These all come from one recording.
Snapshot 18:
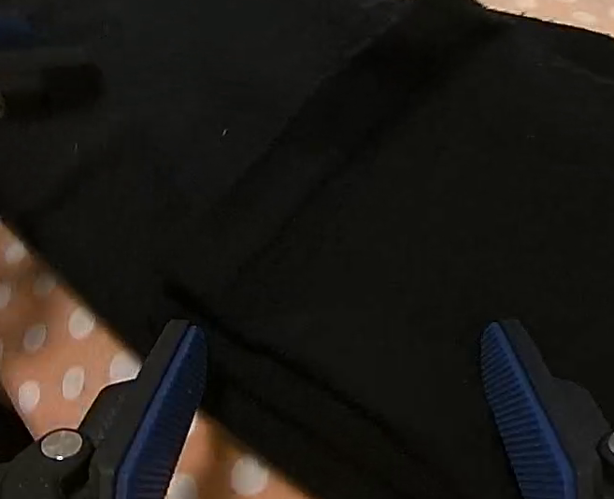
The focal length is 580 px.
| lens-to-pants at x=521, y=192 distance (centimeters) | 13.2 |
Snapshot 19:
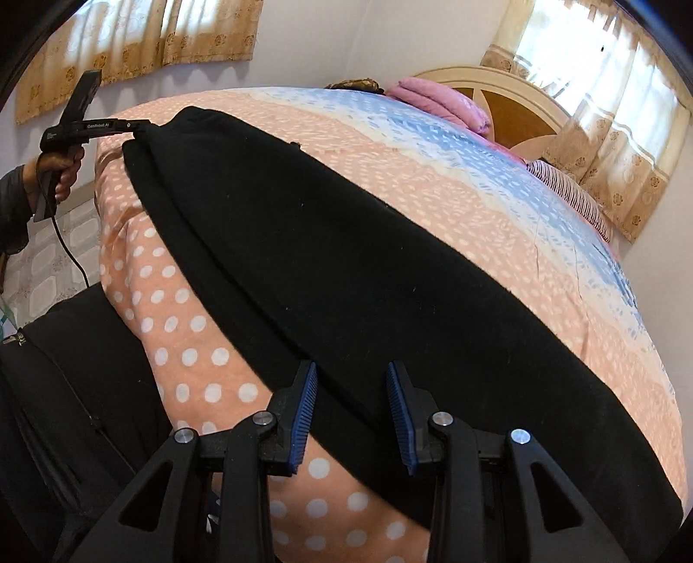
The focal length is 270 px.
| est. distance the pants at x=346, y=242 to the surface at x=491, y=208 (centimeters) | 31.5 |
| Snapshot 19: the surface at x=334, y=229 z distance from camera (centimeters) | 16.8 |
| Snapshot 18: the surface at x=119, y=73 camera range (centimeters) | 20.9 |
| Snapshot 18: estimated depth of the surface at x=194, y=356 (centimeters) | 11.4 |
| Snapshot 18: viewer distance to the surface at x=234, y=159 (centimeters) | 16.4 |
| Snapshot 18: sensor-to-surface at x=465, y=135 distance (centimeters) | 14.5 |
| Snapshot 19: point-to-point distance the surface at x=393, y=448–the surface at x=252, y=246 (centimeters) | 13.6 |
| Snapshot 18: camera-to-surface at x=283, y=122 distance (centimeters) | 16.3 |
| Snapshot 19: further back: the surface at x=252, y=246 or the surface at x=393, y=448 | surface at x=252, y=246 |
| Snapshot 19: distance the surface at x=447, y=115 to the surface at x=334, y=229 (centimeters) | 147.9 |
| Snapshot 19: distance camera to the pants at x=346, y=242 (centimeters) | 16.4 |
